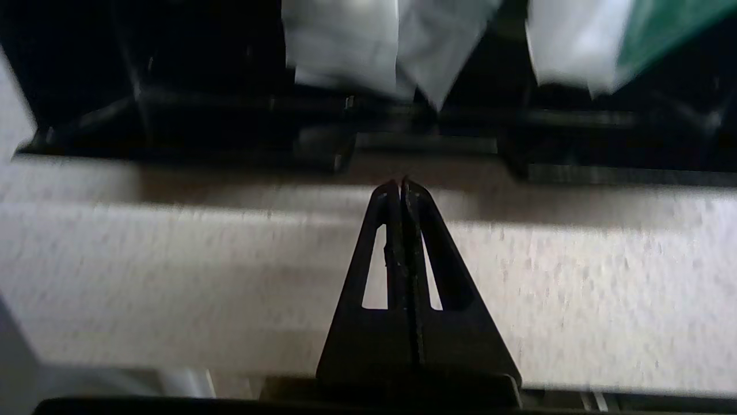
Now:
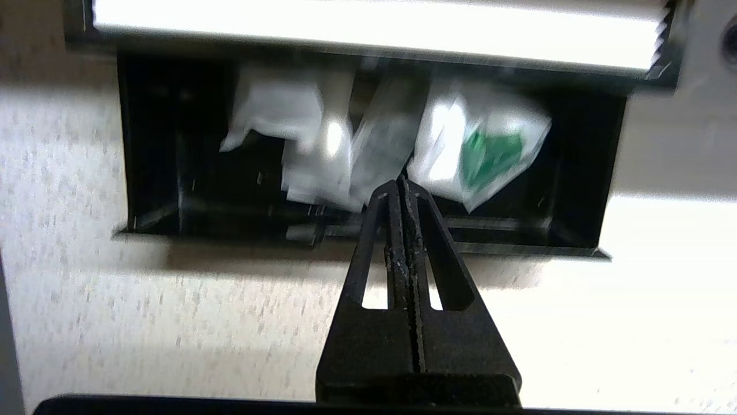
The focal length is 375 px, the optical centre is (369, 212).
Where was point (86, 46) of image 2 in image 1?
out of view
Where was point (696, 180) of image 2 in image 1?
out of view
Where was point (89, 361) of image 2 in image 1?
[18, 191]
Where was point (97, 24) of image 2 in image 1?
out of view
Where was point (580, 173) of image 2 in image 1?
out of view
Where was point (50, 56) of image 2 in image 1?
out of view
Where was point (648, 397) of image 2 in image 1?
out of view
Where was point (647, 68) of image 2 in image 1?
out of view
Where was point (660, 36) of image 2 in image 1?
out of view
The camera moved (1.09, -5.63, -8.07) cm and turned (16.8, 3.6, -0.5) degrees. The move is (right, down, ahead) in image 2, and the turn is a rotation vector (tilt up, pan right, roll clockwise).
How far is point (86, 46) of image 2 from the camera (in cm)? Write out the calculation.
Same point in image 1: out of view, so can't triangulate
Depth ≈ 12.9 cm
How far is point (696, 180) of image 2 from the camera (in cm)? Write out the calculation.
Same point in image 1: out of view, so can't triangulate
Depth ≈ 21.2 cm
